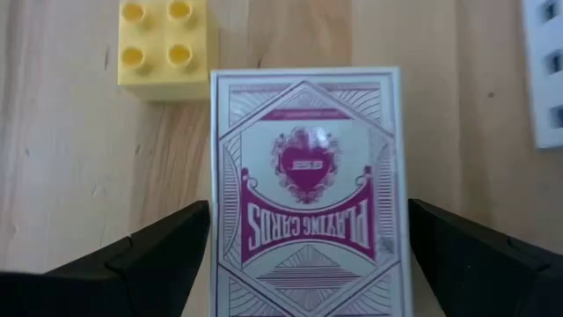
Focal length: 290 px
With image rows numbered from the top starting at zero, is the row number of the small yellow block at pixel (169,30) larger than that of the card at pixel (311,252)? Answer: no
Which is nearer the left edge of the frame, the card at pixel (311,252) or the small yellow block at pixel (169,30)? Answer: the small yellow block
Which way should I slide the crop box to centre the small yellow block at pixel (169,30), right or left? Answer: left
